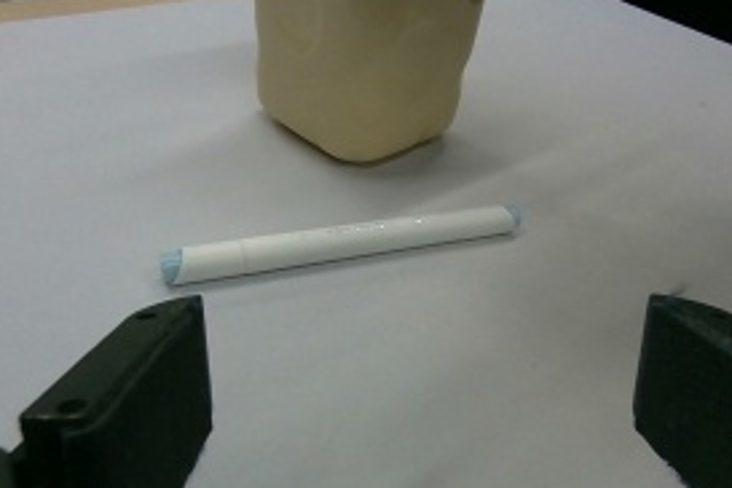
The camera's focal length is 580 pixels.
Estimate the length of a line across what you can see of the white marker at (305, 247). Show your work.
True size ~ 14.4 cm
Edge pixels: (162, 268), (517, 217)
Size in the image = sqrt((517 - 162)**2 + (268 - 217)**2) = 359 px
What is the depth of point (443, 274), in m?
0.232
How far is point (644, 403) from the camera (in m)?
0.095
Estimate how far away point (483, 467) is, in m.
0.170
